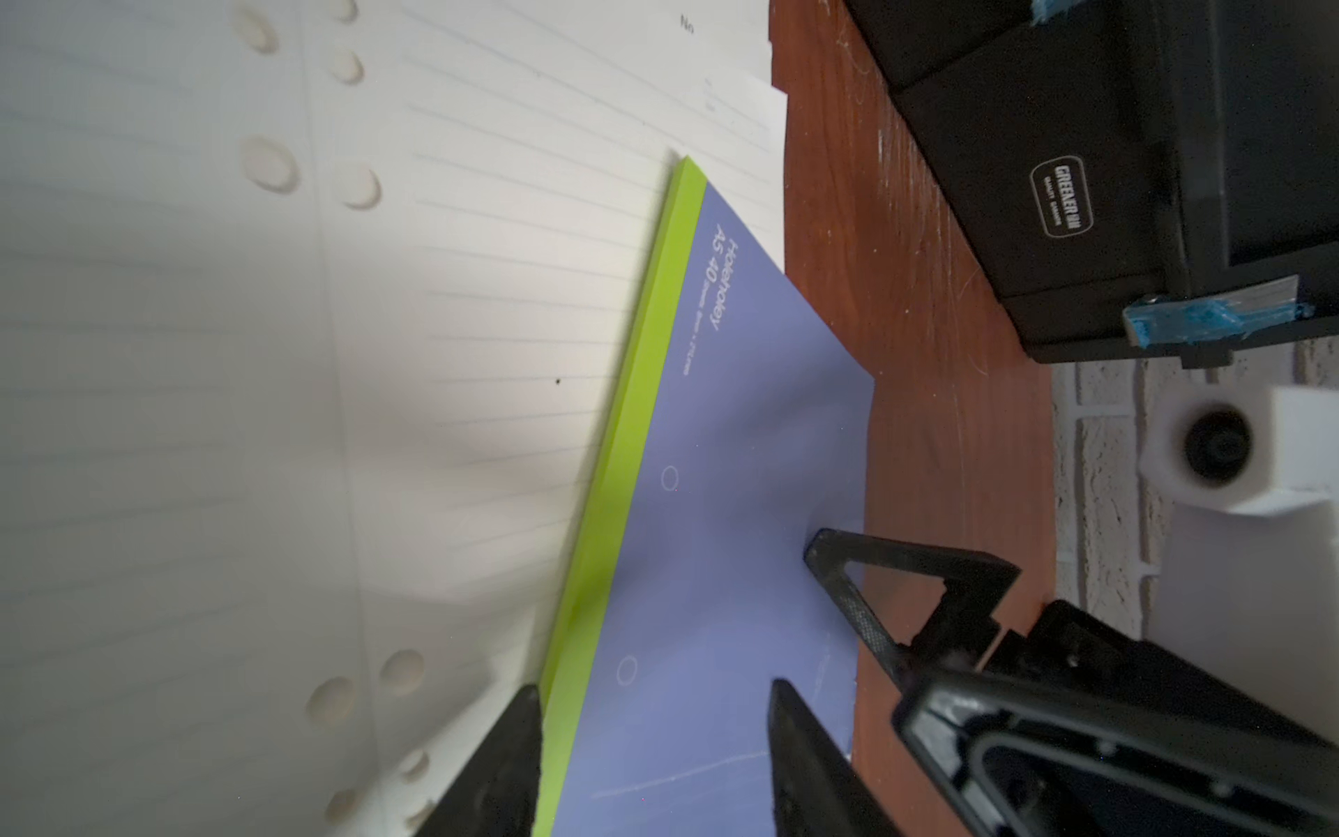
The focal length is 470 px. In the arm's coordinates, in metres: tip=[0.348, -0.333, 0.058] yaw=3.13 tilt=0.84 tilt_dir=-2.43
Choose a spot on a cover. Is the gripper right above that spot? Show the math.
Cover: pixel (724, 471)
Going straight down, the gripper lands at: (580, 649)
Gap right in the picture ≈ 0.054 m
Gap up in the picture ≈ 0.041 m
Picture right, in the arm's axes = (cos(yaw), sin(yaw)) = (cos(3.13), sin(3.13)) = (-1.000, 0.012)
Picture up, in the arm's axes = (-sin(yaw), cos(yaw)) = (-0.012, -1.000)
Move = gap right × picture right + gap up × picture up = 0.054 × (-1.000, 0.012) + 0.041 × (-0.012, -1.000) = (-0.054, -0.040) m
New position = tip + move = (0.348, -0.333) + (-0.054, -0.040) = (0.294, -0.373) m
Distance to move = √((-0.054)² + (-0.040)²) = 0.067 m
Lined up (within 0.02 m)? 0.067 ≥ 0.02, so no
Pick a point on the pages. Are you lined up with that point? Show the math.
Pages: pixel (363, 363)
Going straight down, the gripper lands at: (580, 649)
Gap right in the picture ≈ -0.049 m
Gap up in the picture ≈ 0.062 m
Picture right, in the arm's axes = (cos(yaw), sin(yaw)) = (cos(3.13), sin(3.13)) = (-1.000, 0.012)
Picture up, in the arm's axes = (-sin(yaw), cos(yaw)) = (-0.012, -1.000)
Move = gap right × picture right + gap up × picture up = -0.049 × (-1.000, 0.012) + 0.062 × (-0.012, -1.000) = (0.048, -0.063) m
New position = tip + move = (0.348, -0.333) + (0.048, -0.063) = (0.396, -0.396) m
Distance to move = √(0.048² + (-0.063)²) = 0.079 m
Lined up (within 0.02 m)? 0.079 ≥ 0.02, so no
